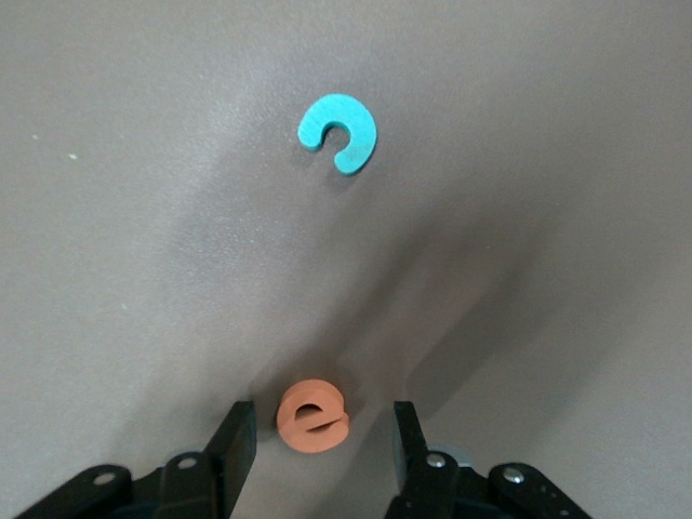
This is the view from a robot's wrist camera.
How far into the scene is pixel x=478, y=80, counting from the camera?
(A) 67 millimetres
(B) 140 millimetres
B
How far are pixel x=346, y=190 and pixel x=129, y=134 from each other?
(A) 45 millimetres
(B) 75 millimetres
B
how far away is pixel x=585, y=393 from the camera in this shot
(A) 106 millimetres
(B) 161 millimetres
B
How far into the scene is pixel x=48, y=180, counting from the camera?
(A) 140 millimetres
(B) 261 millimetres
A
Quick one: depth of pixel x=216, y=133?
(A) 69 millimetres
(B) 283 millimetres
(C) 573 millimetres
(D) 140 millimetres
D
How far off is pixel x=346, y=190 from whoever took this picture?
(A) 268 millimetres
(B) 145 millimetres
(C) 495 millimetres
B
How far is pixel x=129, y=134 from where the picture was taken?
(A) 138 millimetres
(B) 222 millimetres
A
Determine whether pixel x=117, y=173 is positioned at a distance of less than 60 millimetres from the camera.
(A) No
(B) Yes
A
